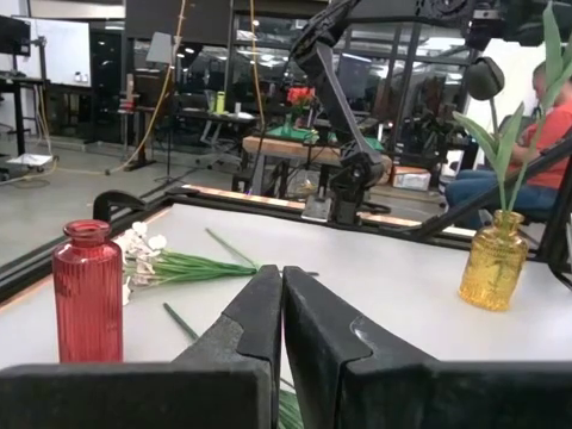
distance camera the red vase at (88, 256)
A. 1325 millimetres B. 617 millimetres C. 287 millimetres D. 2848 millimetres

C

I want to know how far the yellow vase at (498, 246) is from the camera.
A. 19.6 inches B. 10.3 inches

A

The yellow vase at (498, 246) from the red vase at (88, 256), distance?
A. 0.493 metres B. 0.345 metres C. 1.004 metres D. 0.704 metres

A

